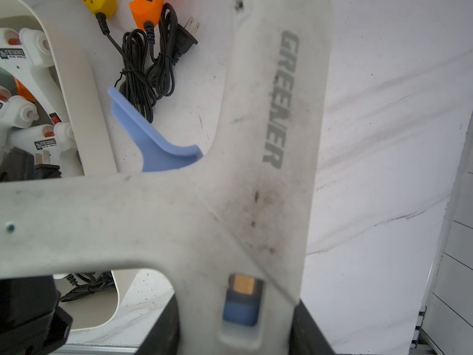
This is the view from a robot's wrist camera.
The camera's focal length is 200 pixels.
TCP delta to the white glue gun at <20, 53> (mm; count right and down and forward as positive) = [-220, -104, 174]
